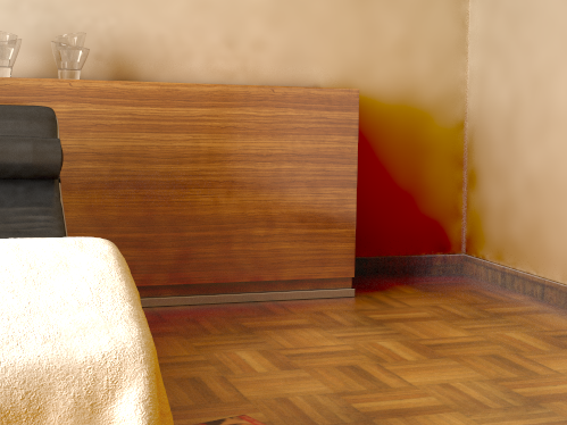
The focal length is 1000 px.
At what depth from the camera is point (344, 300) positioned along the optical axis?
14.3 feet

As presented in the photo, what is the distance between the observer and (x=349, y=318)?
4006 mm

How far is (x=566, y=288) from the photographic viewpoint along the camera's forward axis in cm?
428

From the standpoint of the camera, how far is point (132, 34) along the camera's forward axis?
440cm

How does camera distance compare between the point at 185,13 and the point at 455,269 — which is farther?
the point at 455,269

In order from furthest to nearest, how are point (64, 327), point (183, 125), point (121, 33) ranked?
1. point (121, 33)
2. point (183, 125)
3. point (64, 327)

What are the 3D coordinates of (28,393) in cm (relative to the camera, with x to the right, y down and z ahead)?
(-46, 32, 190)

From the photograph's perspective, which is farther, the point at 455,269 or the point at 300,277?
the point at 455,269

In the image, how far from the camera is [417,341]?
366 cm

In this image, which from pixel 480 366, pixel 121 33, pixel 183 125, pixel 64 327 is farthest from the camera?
pixel 121 33

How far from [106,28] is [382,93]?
1.37m

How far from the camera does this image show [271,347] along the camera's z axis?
354 centimetres

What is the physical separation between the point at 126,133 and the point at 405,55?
5.11 ft

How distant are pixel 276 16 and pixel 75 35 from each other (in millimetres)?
1034

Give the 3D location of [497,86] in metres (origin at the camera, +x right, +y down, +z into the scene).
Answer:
(1.02, -0.59, 4.73)

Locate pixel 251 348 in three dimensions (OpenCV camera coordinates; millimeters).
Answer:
(-106, 451, 3519)

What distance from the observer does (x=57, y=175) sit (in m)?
3.21

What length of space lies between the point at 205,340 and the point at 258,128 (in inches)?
38.7

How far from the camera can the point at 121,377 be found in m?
1.96

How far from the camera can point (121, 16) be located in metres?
4.38

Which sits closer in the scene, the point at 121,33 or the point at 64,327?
the point at 64,327

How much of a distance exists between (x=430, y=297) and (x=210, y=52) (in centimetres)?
146

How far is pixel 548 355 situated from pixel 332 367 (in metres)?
0.78
